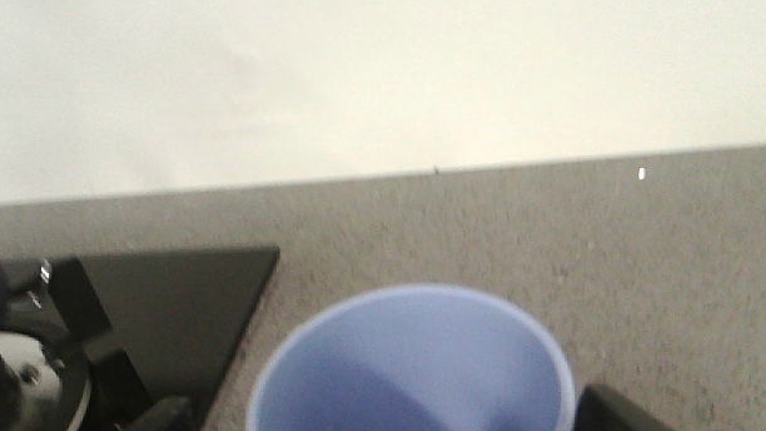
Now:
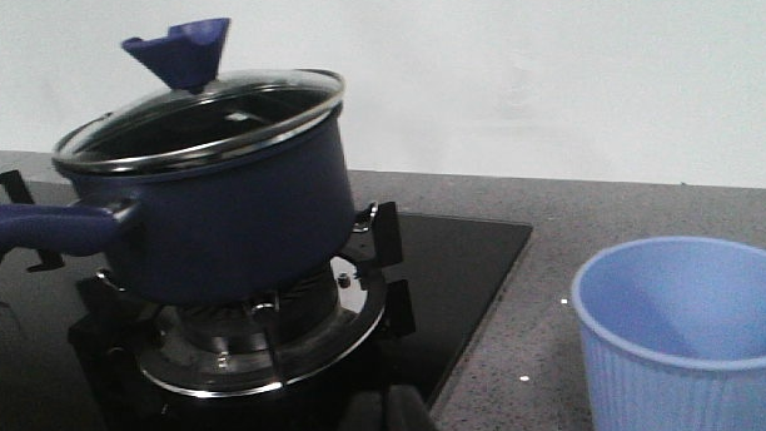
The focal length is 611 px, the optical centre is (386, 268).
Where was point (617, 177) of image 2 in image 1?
[371, 171]
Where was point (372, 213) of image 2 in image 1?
[43, 279]
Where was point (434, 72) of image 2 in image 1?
[134, 71]
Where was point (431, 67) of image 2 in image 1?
[128, 66]
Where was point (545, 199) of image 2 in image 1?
[295, 209]
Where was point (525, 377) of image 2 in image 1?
out of view
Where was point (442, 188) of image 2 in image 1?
[177, 211]
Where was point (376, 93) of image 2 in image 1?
[67, 104]
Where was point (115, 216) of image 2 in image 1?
out of view
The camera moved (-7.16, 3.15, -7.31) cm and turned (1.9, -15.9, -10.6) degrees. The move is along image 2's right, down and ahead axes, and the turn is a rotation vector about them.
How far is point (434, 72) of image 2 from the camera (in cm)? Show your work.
Same point in image 1: (134, 71)
Lens distortion: small
With the camera's turn undone = (134, 71) rotated by (-1.9, 15.9, 10.6) degrees = (352, 80)
Parallax in x = 352 - 434 = -82 px
Pixels from centre = 352 - 386 = -34 px
Depth = (focal length × move right - pixels from centre × move ahead) / parallax = (611 × (-7.16) - (-34) × (-7.31)) / (-82) = (-4374.76 - 248.54) / (-82) = -4623.3 / (-82) = 56.4 cm
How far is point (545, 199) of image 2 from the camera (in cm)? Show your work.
Same point in image 1: (295, 209)
Lens distortion: small
With the camera's turn undone = (295, 209) rotated by (-1.9, 15.9, 10.6) degrees = (475, 229)
Parallax in x = 475 - 545 = -70 px
Pixels from centre = 475 - 386 = 89 px
Depth = (focal length × move right - pixels from centre × move ahead) / parallax = (611 × (-7.16) - 89 × (-7.31)) / (-70) = (-4374.76 - (-650.59)) / (-70) = -3724.17 / (-70) = 53.2 cm
